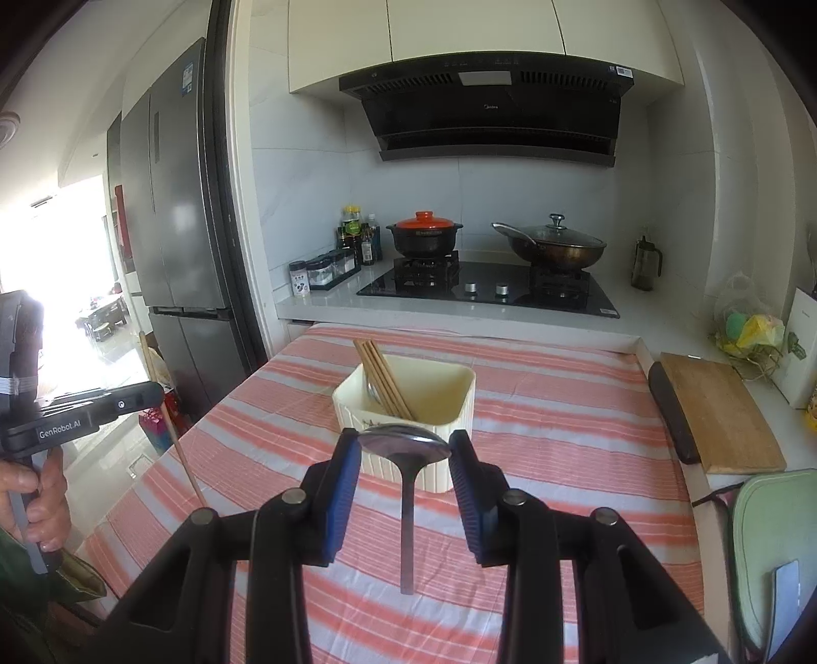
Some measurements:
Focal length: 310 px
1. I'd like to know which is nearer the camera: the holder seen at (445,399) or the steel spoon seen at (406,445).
The steel spoon is the nearer one.
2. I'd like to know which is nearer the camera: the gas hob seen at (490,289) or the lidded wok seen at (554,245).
The lidded wok is the nearer one.
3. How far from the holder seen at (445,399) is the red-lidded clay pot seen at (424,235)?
63.3 centimeters or so.
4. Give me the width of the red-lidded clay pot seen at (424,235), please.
Approximately 20.5 centimeters.
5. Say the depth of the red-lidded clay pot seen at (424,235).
91.1 centimeters or so.
